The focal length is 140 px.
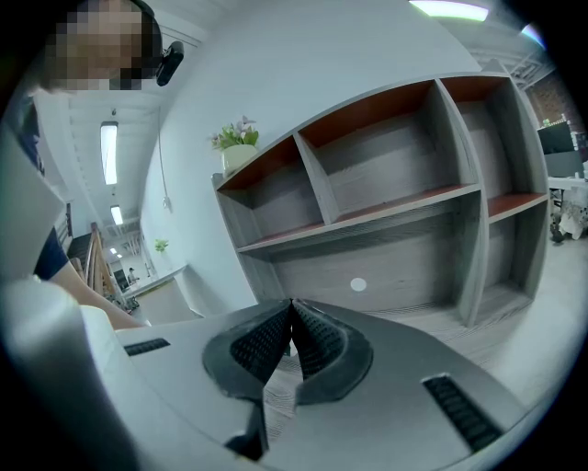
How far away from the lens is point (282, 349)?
86 millimetres

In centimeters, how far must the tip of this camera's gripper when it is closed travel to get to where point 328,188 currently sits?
29.8

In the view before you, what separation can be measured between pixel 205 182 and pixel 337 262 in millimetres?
740

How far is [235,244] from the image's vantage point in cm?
42.4

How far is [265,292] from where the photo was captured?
0.47 metres

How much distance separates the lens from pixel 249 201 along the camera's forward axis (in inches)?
20.34

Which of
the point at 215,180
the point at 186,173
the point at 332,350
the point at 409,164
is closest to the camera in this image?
the point at 332,350

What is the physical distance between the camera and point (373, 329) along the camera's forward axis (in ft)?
0.20

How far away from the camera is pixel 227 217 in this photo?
0.42m

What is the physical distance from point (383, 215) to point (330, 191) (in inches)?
6.32

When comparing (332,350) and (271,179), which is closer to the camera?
(332,350)

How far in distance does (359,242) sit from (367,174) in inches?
7.30

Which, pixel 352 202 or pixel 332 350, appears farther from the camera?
pixel 352 202

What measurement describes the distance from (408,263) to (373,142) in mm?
338

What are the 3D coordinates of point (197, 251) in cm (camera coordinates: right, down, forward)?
(-67.7, 13.3, 85.9)

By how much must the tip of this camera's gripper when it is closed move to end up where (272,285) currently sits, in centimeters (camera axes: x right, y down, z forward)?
(-7.8, 15.3, 41.1)

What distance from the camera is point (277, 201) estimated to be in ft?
1.52

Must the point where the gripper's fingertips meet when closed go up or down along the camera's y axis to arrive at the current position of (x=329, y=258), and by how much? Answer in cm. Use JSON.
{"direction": "down", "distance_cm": 3.0}

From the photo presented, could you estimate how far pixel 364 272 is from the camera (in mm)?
384

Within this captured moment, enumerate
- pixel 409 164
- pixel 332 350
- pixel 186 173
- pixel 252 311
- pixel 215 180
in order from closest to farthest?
1. pixel 332 350
2. pixel 252 311
3. pixel 409 164
4. pixel 215 180
5. pixel 186 173

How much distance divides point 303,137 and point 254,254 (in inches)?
15.32

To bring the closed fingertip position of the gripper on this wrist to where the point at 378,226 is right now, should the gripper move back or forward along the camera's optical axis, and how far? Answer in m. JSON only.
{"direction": "forward", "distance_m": 0.223}

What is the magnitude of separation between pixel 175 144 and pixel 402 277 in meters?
1.49

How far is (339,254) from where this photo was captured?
40.7 centimetres

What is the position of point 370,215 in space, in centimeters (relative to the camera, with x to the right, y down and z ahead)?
(13.6, -3.0, 22.8)

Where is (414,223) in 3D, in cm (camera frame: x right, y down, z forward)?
(30.8, -2.4, 28.8)
